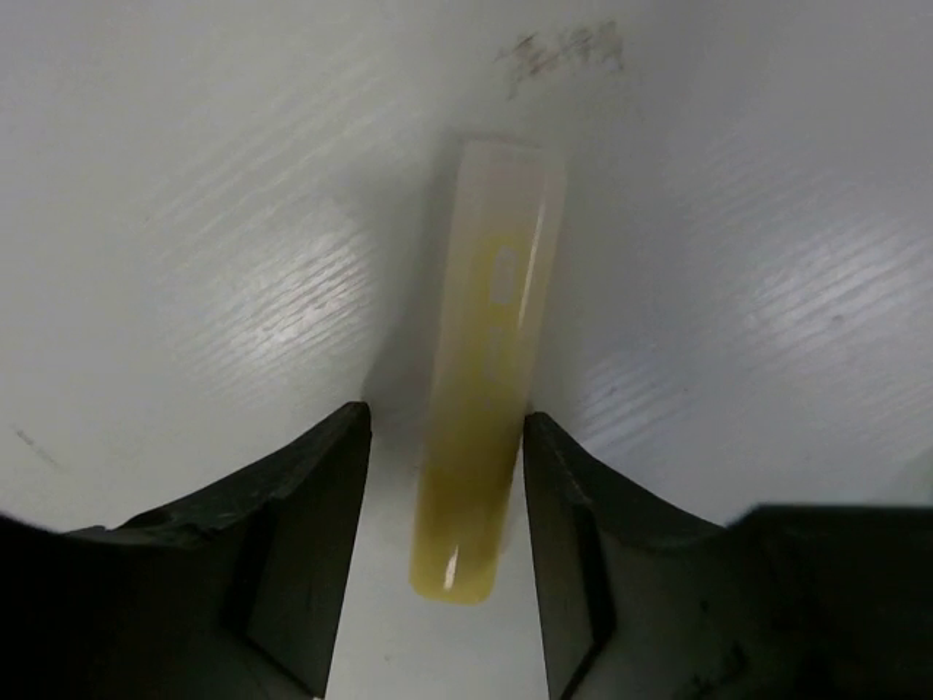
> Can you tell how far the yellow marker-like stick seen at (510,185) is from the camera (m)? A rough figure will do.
~0.13 metres
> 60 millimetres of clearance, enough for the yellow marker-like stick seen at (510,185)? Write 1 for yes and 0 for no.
1
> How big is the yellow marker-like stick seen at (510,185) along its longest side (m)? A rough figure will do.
~0.12 metres
